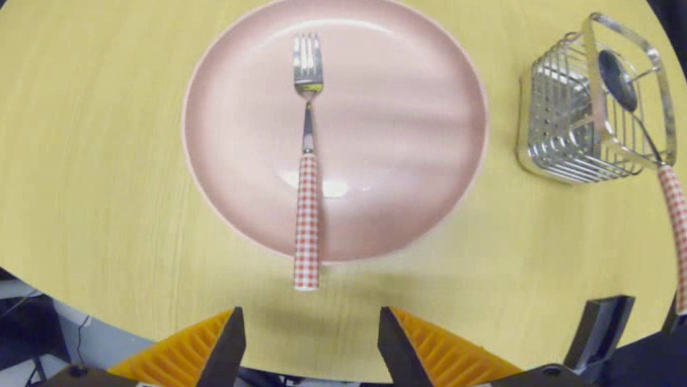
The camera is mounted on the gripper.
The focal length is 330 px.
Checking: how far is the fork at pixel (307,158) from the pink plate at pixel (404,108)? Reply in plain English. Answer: Close to 3.0 inches.
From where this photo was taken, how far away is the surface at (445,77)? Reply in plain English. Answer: Estimated at 8.0 inches.
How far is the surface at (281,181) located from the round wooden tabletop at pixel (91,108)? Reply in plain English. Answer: Looks like 8.0 inches.
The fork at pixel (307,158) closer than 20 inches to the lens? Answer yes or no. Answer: Yes.
